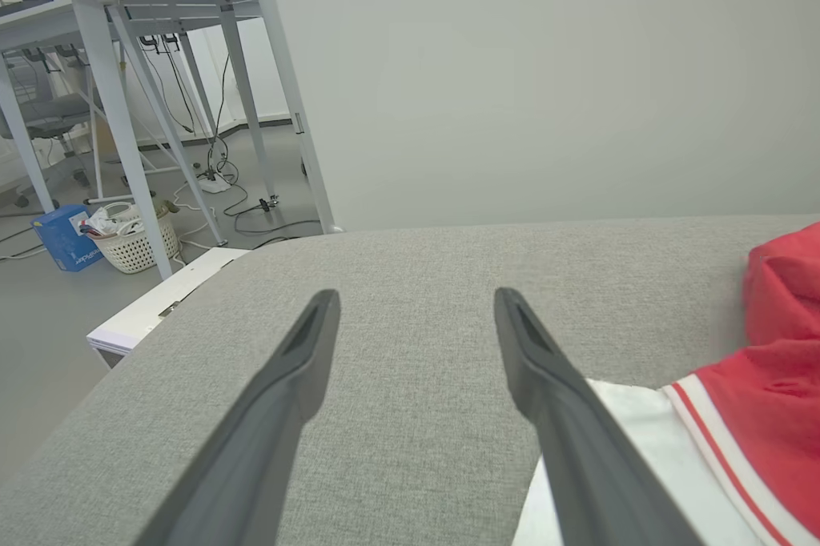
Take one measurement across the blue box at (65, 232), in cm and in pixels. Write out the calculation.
Real size ≈ 21.7 cm
Endpoints: (55, 210), (82, 268)
Size in pixels = √((82 - 55)² + (268 - 210)²) = 64 px
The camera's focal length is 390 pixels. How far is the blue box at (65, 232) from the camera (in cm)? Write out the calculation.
Depth = focal length × real size / size in pixels = 390 × 21.7 / 64 = 132.2 cm
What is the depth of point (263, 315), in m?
0.338
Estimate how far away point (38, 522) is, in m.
0.210
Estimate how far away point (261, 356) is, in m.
0.289
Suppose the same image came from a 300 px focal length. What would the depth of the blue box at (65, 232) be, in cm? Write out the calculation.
Depth = focal length × real size / size in pixels = 300 × 21.7 / 64 = 101.7 cm
